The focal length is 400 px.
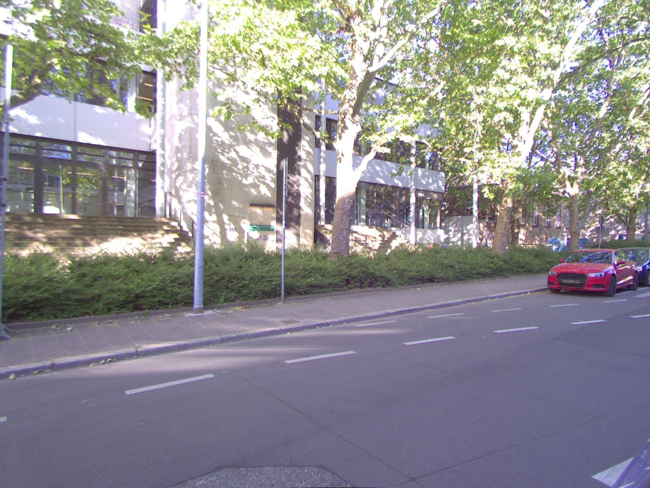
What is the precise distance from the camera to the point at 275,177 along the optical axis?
18.5m

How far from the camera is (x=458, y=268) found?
46.0ft

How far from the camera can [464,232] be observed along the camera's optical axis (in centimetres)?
4297

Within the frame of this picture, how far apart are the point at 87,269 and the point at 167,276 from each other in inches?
56.4

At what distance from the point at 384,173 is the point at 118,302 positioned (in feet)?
80.2

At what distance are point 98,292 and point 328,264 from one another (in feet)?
17.9

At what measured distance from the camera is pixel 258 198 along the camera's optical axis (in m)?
18.0

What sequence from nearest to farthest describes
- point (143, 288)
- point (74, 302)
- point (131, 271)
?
point (74, 302) < point (143, 288) < point (131, 271)

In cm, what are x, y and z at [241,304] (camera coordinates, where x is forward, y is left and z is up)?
(882, 181, -126)

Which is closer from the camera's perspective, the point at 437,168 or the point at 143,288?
the point at 143,288

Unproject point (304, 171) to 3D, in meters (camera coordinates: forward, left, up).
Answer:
(19.56, 0.98, 3.41)

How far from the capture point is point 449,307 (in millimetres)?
9647

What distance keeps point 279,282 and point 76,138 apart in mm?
13953

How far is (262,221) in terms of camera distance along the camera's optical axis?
18.2 m

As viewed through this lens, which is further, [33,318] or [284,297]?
[284,297]

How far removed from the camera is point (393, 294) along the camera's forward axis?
35.2 feet

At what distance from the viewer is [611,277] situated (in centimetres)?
1167

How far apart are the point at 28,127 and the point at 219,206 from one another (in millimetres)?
8417

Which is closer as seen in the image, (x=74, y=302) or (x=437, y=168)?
(x=74, y=302)

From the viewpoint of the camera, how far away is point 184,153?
657 inches

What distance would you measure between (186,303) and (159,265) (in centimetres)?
121

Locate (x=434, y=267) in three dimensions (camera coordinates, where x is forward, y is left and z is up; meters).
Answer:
(13.58, -3.72, -0.77)

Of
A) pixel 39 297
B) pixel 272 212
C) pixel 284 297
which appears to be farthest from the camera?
pixel 272 212
